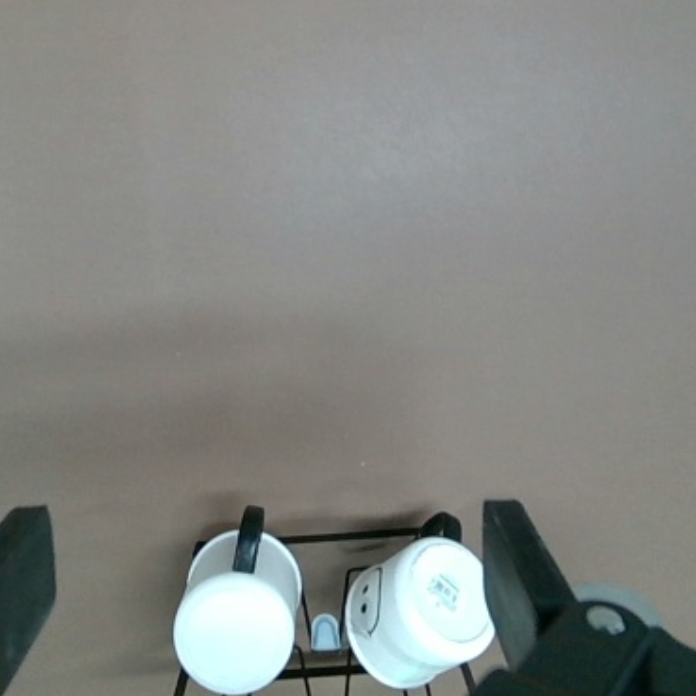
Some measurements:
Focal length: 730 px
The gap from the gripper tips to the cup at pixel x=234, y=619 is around 17.1 in.
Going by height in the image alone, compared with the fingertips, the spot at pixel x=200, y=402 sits higher.
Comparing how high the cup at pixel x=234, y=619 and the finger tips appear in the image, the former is lower.
